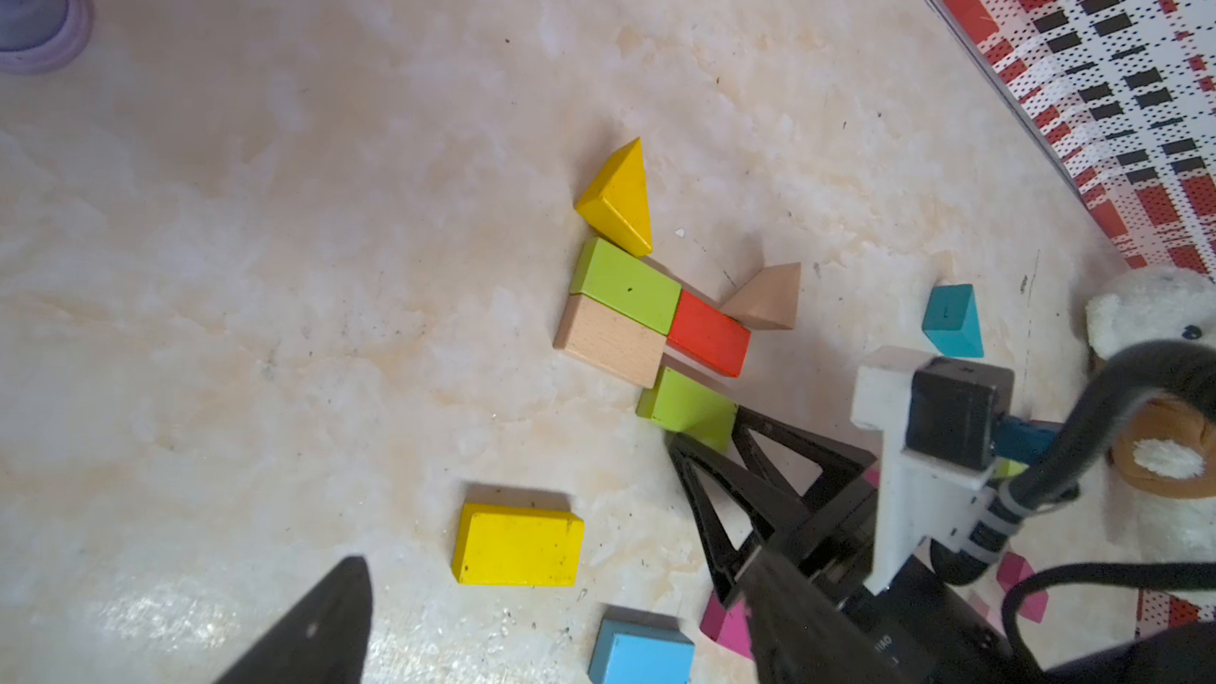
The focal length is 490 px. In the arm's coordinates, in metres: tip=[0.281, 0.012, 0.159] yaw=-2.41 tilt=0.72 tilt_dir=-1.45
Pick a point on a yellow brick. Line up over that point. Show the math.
Yellow brick: at (519, 546)
Where the gripper would land: (417, 456)
Offset right in the image ≈ 0.045 m
Offset up in the image ≈ -0.041 m
Image right, in the arm's axes = (cos(yaw), sin(yaw)) = (cos(-2.41), sin(-2.41)) = (-0.744, -0.668)
Image up, in the arm's axes = (-sin(yaw), cos(yaw)) = (0.668, -0.744)
Move = offset right × image right + offset up × image up = 0.045 × (-0.744, -0.668) + (-0.041) × (0.668, -0.744) = (-0.061, 0.000) m
Goal = tip + move = (0.281, 0.012) + (-0.061, 0.000) = (0.220, 0.012) m
Length of the move = √((-0.061)² + 0.000²) = 0.061 m
Lined up before the move (within 0.02 m)? 0.061 ≥ 0.02, so no
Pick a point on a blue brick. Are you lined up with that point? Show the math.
Blue brick: at (640, 664)
Where the gripper would land: (417, 456)
Offset right in the image ≈ 0.116 m
Offset up in the image ≈ -0.110 m
Image right, in the arm's axes = (cos(yaw), sin(yaw)) = (cos(-2.41), sin(-2.41)) = (-0.744, -0.668)
Image up, in the arm's axes = (-sin(yaw), cos(yaw)) = (0.668, -0.744)
Move = offset right × image right + offset up × image up = 0.116 × (-0.744, -0.668) + (-0.110) × (0.668, -0.744) = (-0.160, 0.004) m
Goal = tip + move = (0.281, 0.012) + (-0.160, 0.004) = (0.121, 0.016) m
Length of the move = √((-0.160)² + 0.004²) = 0.160 m
Lined up (within 0.02 m)? 0.160 ≥ 0.02, so no
